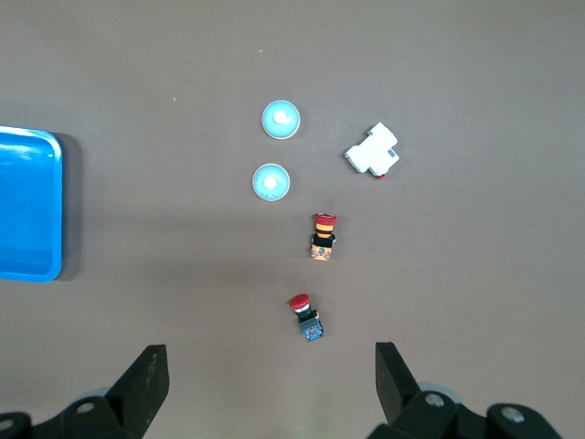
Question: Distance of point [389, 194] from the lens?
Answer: 0.616 metres

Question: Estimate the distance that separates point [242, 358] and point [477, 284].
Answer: 0.453 metres

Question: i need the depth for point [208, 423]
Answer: 0.685 metres

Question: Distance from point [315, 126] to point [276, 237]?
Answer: 0.203 metres

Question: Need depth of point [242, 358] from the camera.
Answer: 0.664 metres

